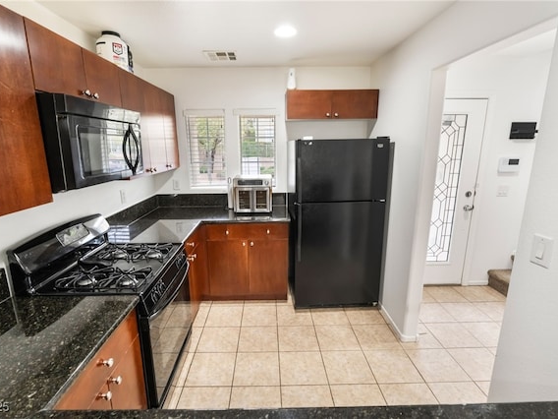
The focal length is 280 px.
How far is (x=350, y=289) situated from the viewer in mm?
2823

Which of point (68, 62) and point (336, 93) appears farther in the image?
point (336, 93)

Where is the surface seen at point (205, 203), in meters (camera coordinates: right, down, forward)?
(-0.87, -0.08, 3.30)

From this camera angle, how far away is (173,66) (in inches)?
116

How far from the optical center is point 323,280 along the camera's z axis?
2787 mm

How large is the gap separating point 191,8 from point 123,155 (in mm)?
989

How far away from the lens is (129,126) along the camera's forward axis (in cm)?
177

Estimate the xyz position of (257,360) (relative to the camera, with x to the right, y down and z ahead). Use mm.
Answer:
(-167, 1163, 2167)

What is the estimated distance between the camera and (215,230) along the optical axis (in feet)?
9.04

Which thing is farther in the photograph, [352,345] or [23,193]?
[352,345]

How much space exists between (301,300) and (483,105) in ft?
8.78

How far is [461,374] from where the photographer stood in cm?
208

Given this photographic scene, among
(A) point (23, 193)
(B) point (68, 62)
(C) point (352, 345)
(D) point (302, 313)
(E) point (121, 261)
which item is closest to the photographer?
(A) point (23, 193)

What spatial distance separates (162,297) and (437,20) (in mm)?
2453

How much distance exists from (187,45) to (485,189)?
327 centimetres

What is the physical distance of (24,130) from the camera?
113 centimetres

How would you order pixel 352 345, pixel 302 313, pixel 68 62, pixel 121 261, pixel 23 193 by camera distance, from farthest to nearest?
pixel 302 313, pixel 352 345, pixel 121 261, pixel 68 62, pixel 23 193

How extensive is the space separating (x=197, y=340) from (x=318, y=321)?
1.11 meters

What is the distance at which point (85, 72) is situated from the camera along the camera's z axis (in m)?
1.56

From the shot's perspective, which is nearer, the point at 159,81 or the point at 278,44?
the point at 278,44

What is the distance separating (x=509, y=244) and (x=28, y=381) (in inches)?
161

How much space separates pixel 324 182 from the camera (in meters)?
2.56

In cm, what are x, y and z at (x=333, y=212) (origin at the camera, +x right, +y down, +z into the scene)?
(50, 3, 263)
